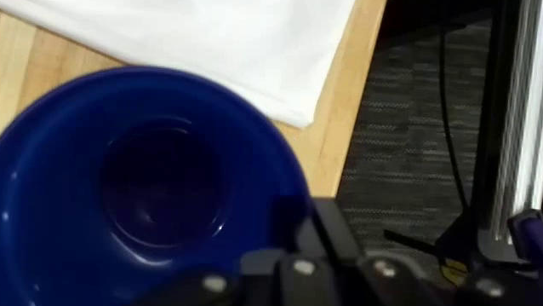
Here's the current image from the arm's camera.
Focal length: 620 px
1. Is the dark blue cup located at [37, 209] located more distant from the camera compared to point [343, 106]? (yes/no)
No.
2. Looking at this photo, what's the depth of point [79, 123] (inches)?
7.3 inches.
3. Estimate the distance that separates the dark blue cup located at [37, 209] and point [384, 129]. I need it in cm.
153.3 centimeters.
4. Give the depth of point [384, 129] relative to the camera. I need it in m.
1.672 meters.
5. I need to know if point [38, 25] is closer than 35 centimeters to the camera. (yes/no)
No.
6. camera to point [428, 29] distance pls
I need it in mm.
946 millimeters.
